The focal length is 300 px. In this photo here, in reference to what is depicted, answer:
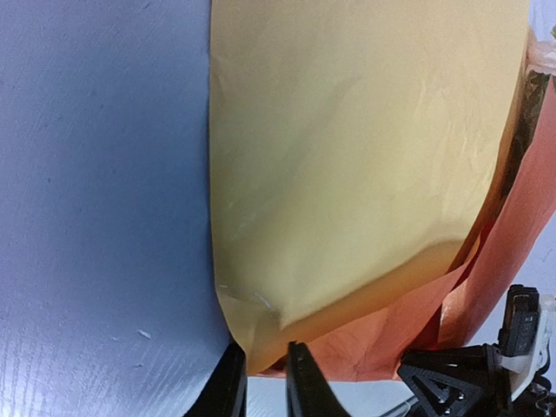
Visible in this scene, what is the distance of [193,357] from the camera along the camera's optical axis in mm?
85

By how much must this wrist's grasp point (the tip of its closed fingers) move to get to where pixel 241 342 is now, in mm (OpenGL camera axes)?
(-10, 4, 0)

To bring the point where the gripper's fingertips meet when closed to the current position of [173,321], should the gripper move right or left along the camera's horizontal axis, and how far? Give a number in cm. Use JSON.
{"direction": "left", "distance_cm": 2.8}

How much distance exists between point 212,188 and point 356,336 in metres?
0.125

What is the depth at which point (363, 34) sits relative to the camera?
80mm

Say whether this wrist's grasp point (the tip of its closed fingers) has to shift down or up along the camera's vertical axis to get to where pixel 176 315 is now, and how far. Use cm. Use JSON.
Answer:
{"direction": "up", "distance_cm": 2.0}

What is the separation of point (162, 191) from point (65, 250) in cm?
2.6

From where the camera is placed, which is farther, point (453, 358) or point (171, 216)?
point (453, 358)

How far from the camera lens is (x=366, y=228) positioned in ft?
0.376

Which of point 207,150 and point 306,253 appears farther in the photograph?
point 306,253

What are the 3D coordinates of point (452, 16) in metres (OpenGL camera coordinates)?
(0.090, 0.092, -0.107)

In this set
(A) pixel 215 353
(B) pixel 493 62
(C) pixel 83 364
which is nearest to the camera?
(C) pixel 83 364

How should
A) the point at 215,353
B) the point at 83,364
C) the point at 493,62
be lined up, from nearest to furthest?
the point at 83,364 → the point at 215,353 → the point at 493,62

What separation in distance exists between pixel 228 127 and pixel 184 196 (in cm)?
1.9

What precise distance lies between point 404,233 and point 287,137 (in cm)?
9.2

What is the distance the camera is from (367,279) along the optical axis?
0.131 meters

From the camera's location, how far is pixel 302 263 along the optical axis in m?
0.099

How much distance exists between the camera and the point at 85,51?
0.044 metres

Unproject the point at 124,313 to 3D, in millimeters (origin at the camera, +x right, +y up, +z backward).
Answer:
(-38, -28, -67)

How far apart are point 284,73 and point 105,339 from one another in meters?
0.085

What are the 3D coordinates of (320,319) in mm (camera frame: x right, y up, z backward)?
(21, -50, -119)

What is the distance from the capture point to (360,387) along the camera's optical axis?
0.662 ft

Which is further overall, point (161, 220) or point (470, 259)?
point (470, 259)

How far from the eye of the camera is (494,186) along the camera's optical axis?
20.2 centimetres

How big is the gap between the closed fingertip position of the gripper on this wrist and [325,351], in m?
0.052

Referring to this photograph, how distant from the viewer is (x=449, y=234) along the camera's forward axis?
17.8cm

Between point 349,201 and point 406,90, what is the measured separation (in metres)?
0.050
